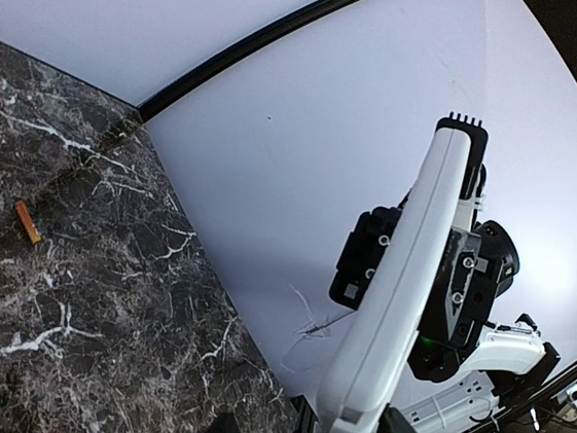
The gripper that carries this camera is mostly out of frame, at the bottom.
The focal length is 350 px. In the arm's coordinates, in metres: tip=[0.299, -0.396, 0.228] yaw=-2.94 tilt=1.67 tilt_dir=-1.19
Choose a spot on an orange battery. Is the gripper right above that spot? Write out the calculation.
Orange battery: at (20, 207)
Going straight down, the gripper lands: below the picture
Gap right in the picture ≈ -0.175 m
Gap up in the picture ≈ 0.174 m
Picture right, in the arm's axes = (cos(yaw), sin(yaw)) = (cos(-2.94), sin(-2.94)) = (-0.980, -0.200)
Picture up, in the arm's axes = (-sin(yaw), cos(yaw)) = (0.200, -0.980)
Move = gap right · picture right + gap up · picture up = -0.175 · (-0.980, -0.200) + 0.174 · (0.200, -0.980) = (0.206, -0.136) m
Goal = tip + move = (0.299, -0.396) + (0.206, -0.136) = (0.505, -0.532) m
Distance to move = √(0.206² + (-0.136)²) = 0.247 m
Lined up (within 0.02 m)? 0.247 ≥ 0.02, so no
